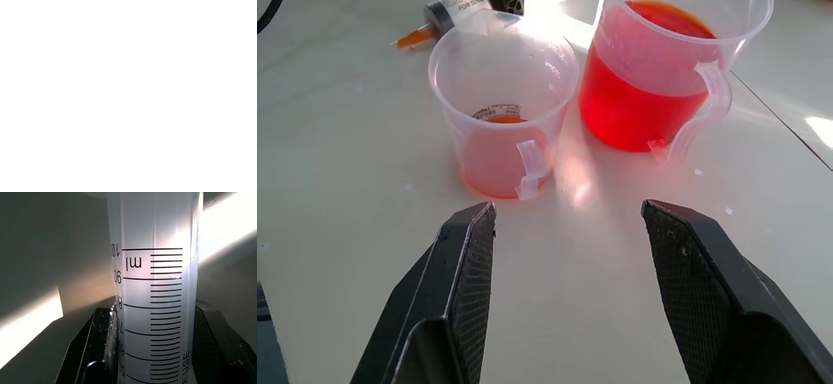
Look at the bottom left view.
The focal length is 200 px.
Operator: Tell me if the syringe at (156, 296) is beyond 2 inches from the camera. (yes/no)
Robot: yes
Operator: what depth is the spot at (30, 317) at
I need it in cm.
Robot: 9.9 centimeters
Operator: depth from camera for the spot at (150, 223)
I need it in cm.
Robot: 6.6 centimeters
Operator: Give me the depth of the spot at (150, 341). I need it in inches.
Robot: 2.8 inches
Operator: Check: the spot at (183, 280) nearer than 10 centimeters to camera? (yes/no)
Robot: yes
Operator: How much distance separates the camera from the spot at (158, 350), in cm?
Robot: 7.2 centimeters
